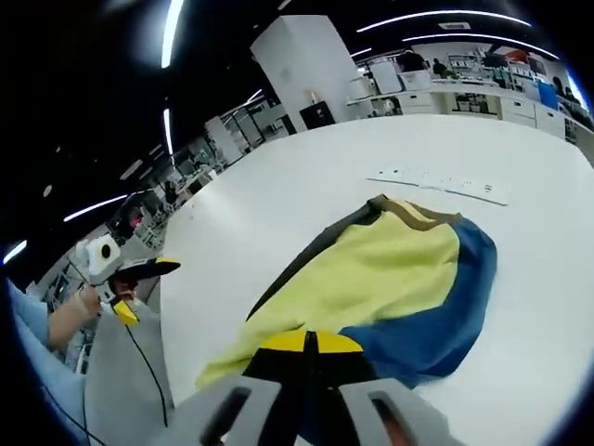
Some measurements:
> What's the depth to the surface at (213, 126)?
The camera sees the surface at (213, 126) at a depth of 440.3 cm.
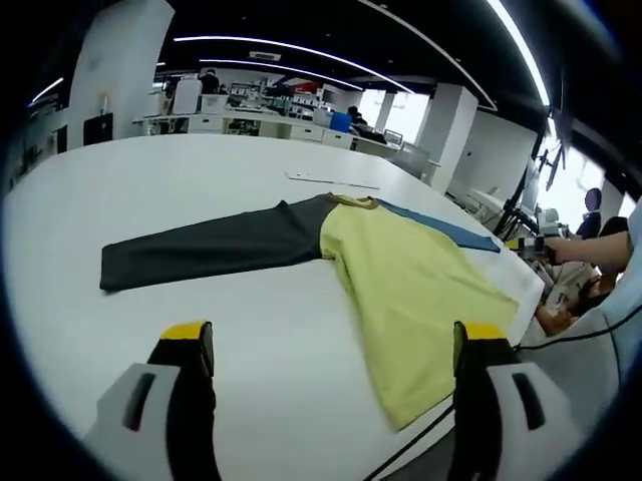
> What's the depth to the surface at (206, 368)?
The camera sees the surface at (206, 368) at a depth of 6.5 cm.
